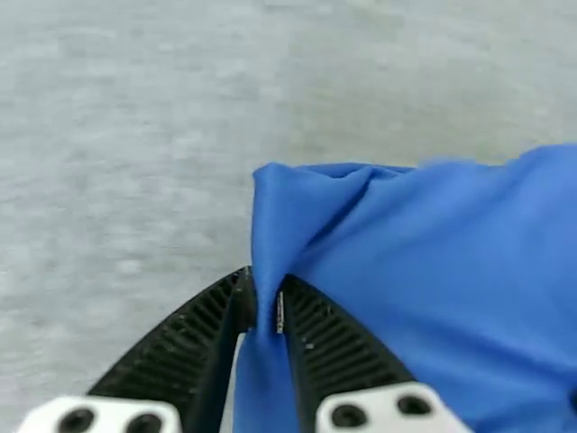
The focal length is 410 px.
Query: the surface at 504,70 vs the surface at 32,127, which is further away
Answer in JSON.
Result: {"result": "surface at 504,70"}
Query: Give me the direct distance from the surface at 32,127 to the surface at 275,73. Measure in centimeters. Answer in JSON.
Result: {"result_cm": 16.6}
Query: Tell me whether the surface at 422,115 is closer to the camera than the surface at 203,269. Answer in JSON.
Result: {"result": false}
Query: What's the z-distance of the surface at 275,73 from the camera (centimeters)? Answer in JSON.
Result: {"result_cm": 30.2}
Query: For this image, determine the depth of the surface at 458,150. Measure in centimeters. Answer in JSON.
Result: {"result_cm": 33.3}
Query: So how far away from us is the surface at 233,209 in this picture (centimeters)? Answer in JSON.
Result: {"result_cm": 28.2}
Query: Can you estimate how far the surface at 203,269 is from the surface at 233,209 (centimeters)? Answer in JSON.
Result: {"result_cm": 4.5}
